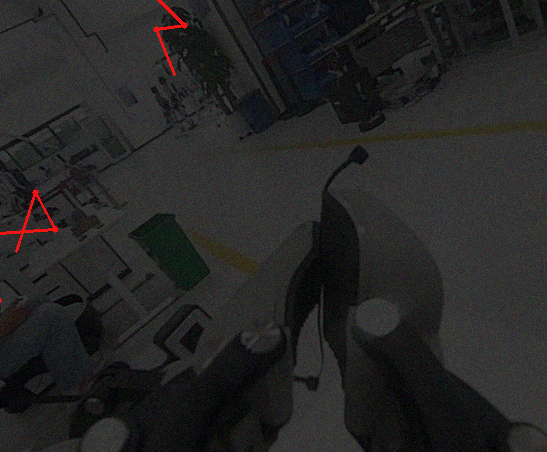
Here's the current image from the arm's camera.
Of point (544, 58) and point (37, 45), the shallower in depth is point (544, 58).
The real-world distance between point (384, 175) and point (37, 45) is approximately 6.36 m.
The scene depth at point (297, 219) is 2.76 m.
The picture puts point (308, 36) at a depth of 5.00 m.
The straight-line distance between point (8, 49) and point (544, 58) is 7.04 m.
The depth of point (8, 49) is 6.60 m.
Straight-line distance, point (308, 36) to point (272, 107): 1.04 m.
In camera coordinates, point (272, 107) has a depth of 5.66 m.
